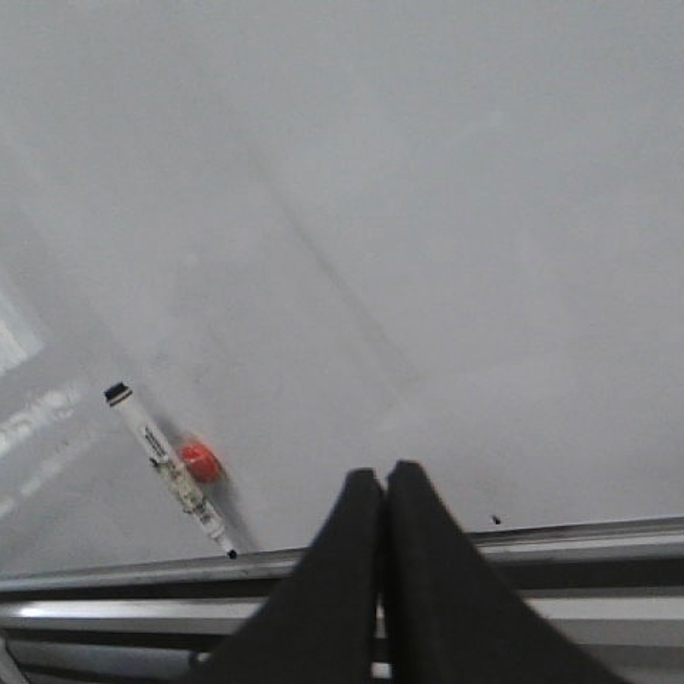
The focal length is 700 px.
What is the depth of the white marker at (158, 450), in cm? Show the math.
Physical span ~ 14.3 cm
Opposite edges: (113, 386), (234, 558)
Span in the image = sqrt((234 - 113)**2 + (558 - 386)**2) = 210 px
Depth = focal length * physical span / span in the image = 700 * 14.3 / 210 = 47.7 cm
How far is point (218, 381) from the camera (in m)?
0.412
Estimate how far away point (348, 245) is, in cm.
32.3
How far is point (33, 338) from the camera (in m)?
0.474
